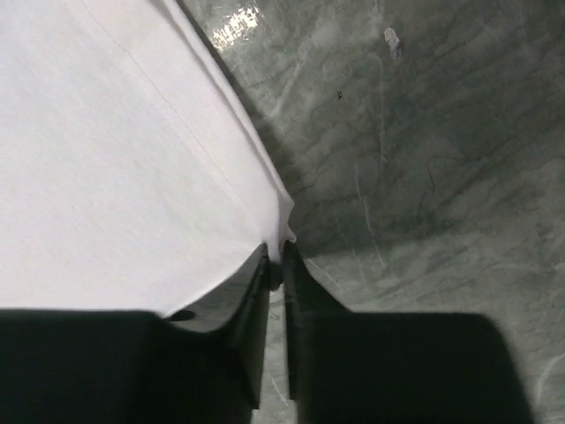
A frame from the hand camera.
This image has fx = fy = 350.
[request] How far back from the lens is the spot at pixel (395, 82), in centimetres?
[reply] Its depth is about 10.6 centimetres.
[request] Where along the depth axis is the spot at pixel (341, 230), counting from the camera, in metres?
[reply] Estimated at 0.140 metres.
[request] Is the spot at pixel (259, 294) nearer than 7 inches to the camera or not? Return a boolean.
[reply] True
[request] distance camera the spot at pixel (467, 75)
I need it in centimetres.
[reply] Roughly 10.2 centimetres.
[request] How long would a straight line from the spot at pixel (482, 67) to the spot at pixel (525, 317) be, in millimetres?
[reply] Around 110 millimetres, point to point.
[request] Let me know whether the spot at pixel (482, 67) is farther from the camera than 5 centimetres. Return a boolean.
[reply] True
